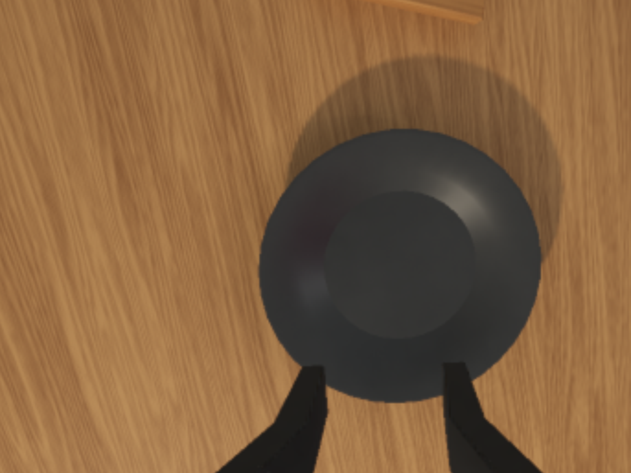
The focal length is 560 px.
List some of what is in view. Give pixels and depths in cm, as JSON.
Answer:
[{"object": "plate", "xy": [400, 264], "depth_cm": 34.4}]

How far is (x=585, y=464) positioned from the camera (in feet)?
1.236

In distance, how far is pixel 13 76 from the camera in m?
0.333

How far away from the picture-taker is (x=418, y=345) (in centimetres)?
35.3

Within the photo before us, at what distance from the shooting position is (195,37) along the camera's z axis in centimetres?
32.5

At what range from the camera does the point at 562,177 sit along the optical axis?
1.094 feet
